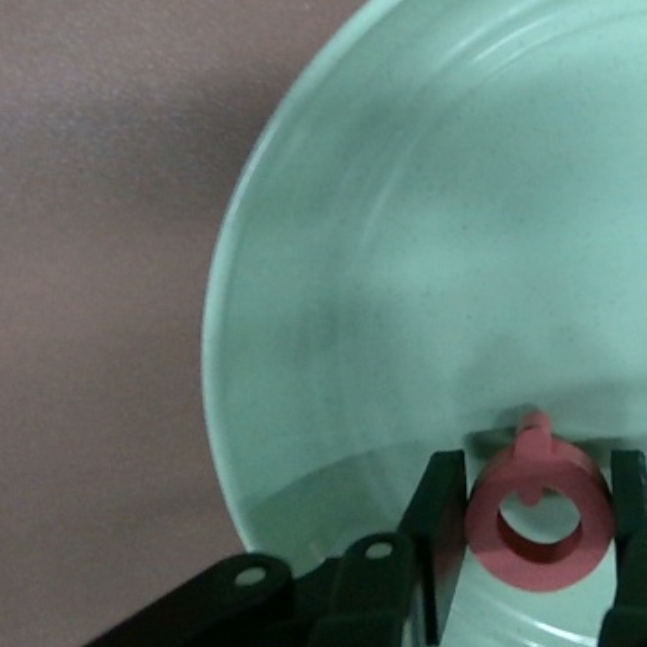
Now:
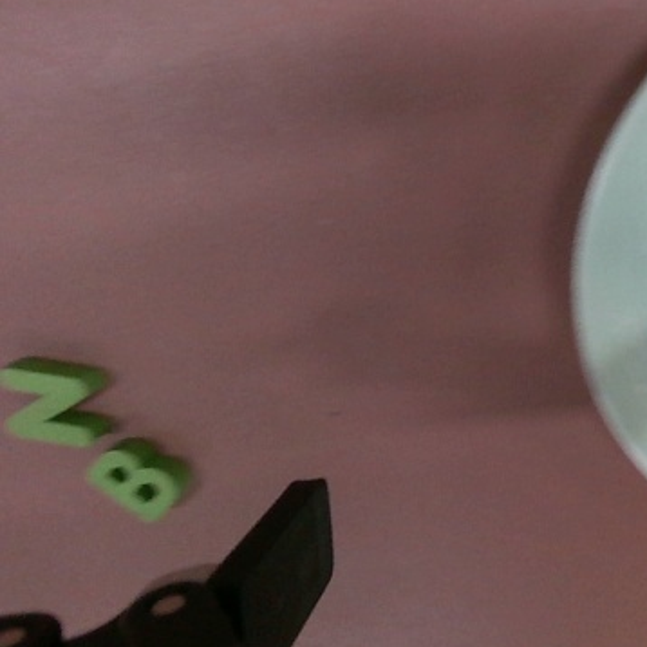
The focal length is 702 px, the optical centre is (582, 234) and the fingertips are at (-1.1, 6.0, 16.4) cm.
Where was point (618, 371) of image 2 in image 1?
[278, 508]
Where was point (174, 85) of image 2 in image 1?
out of view
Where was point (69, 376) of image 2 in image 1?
out of view
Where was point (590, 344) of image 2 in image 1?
[229, 477]
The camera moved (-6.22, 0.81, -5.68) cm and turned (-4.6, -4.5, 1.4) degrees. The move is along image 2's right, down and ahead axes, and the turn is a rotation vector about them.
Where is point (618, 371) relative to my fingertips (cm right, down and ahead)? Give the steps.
Match in image 1: (278, 508)
Lens distortion: small
Without the rotation = (278, 508) rotated by (4.6, 4.5, -1.4) degrees = (354, 444)
Parallax in x = 354 − 618 = -264 px
Pixels from centre = 354 − 582 = -228 px
Depth = (focal length × move right − pixels from centre × move ahead) ÷ parallax = (702 × (-6.22) − (-228) × (-5.68)) ÷ (-264) = (-4366.44 − 1295.04) ÷ (-264) = -5661.48 ÷ (-264) = 21.4 cm
Right of the camera = (x − centre x) × depth ÷ focal length = (618 − 582) × 21.4 ÷ 702 = 1.1 cm
Down from the camera = (y − centre y) × depth ÷ focal length = (371 − 234) × 21.4 ÷ 702 = 4.2 cm
Offset = (right, down, depth) − fingertips = (1.1, 4.2, 21.4) − (-1.1, 6.0, 16.4) = (2.2, -1.8, 5.0) cm
Between the fingers? no
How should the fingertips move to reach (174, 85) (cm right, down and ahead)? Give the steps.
Match in image 1: out of view, so can't triangulate
Depth by eye ≈ 21.4 cm
Right of the camera ≈ -12.6 cm
Down from the camera ≈ -4.6 cm
Offset = (right, down, depth) − fingertips = (-12.6, -4.6, 21.4) − (-1.1, 6.0, 16.4) = (-11.5, -10.6, 5.0) cm
Between the fingers? no
